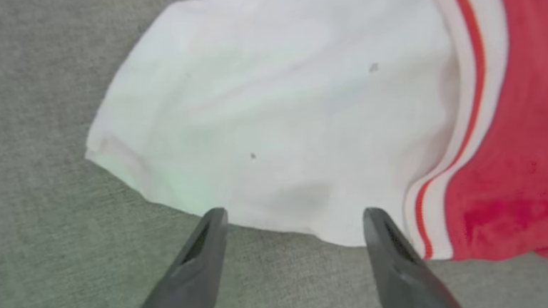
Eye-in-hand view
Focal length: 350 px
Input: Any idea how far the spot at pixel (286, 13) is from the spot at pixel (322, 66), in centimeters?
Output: 3cm
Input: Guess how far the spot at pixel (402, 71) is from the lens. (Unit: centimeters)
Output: 11cm
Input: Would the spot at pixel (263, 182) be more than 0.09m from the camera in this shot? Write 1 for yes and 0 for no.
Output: 1
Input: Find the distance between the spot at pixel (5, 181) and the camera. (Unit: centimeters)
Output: 11cm
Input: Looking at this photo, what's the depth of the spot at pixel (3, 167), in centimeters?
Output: 12cm
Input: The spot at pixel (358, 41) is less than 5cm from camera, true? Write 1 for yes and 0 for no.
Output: 0
